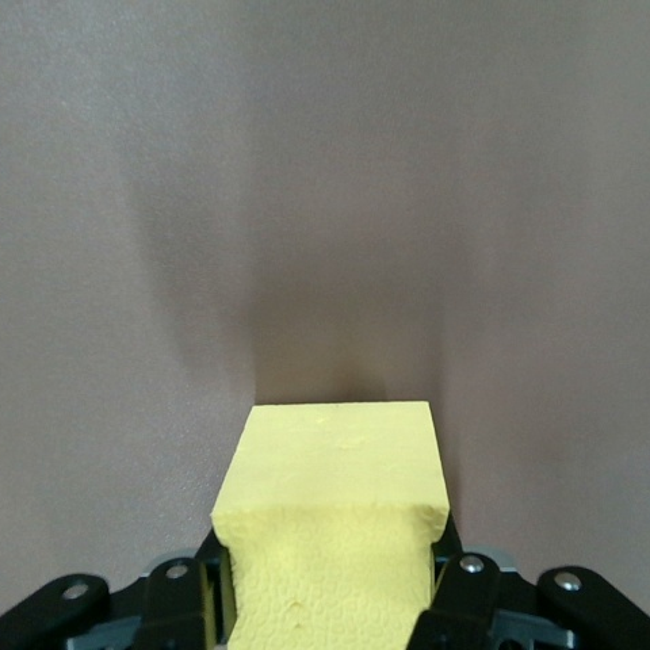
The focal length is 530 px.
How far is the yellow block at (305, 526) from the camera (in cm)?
12.0
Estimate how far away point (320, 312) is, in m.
0.178
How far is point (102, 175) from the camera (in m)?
0.158
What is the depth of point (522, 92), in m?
0.170
